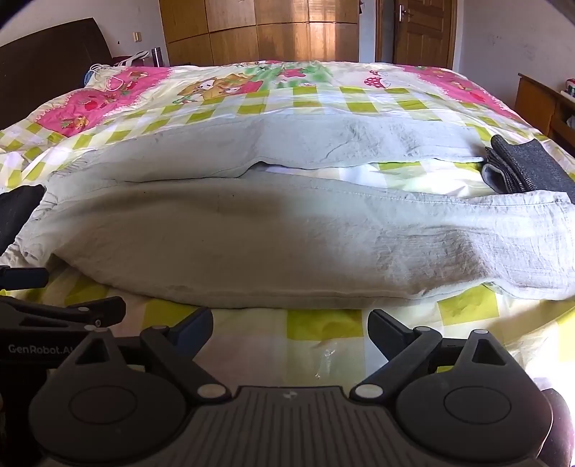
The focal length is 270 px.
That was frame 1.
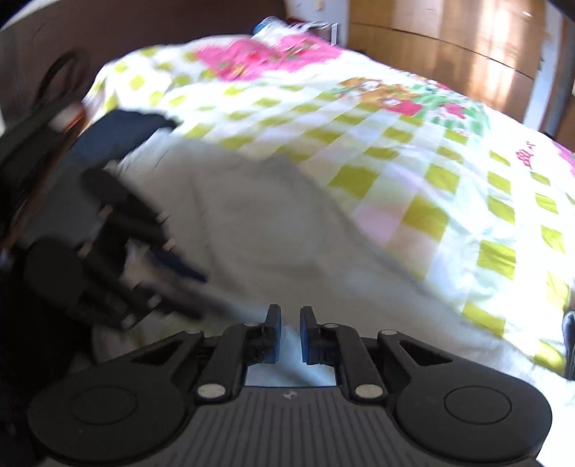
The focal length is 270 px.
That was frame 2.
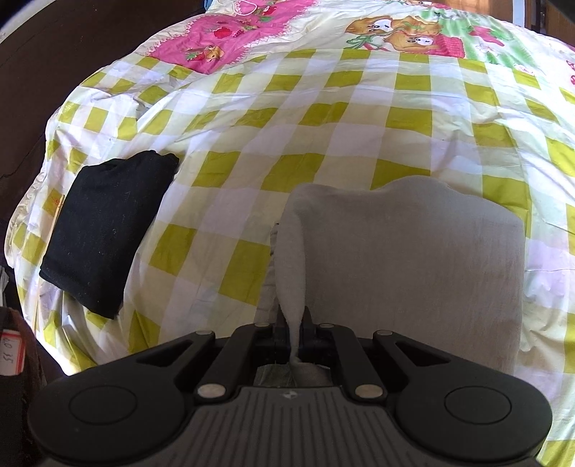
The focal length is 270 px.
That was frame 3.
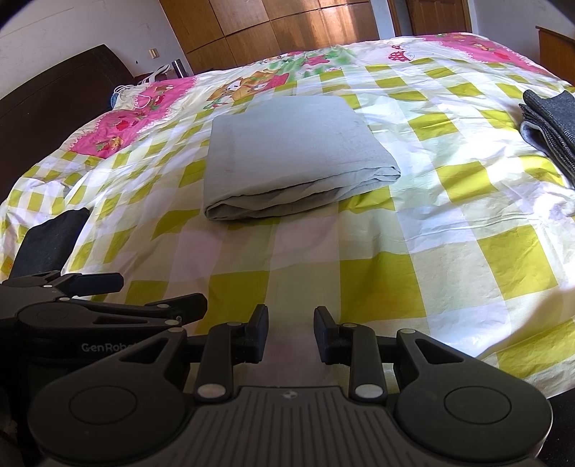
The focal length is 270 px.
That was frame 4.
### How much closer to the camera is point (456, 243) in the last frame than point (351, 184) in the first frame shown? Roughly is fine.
0.11 meters

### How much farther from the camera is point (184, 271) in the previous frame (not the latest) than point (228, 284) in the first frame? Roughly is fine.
0.07 meters

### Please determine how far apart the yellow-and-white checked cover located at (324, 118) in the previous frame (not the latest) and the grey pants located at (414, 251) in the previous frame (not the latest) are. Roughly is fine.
0.23 meters

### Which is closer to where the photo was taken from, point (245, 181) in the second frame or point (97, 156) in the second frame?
Point (245, 181) in the second frame

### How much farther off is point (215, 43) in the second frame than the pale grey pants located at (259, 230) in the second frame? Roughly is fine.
0.49 meters

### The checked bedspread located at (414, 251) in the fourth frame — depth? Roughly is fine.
0.18 meters

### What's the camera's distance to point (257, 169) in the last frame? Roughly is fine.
0.26 meters

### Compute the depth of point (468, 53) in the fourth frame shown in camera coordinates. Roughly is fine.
0.50 meters

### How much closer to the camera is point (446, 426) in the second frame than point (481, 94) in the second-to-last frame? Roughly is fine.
0.23 meters

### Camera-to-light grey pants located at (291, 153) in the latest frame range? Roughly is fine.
0.27 meters

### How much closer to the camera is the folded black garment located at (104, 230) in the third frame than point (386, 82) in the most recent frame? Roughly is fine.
0.13 meters

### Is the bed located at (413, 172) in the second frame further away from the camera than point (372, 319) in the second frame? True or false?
True

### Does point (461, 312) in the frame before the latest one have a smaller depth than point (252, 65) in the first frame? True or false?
True

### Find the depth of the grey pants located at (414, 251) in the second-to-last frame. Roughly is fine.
0.16 meters

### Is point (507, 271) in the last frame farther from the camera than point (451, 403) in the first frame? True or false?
True

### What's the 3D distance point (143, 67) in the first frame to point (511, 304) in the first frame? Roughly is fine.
1.63 meters

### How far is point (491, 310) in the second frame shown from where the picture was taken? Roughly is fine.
0.22 meters

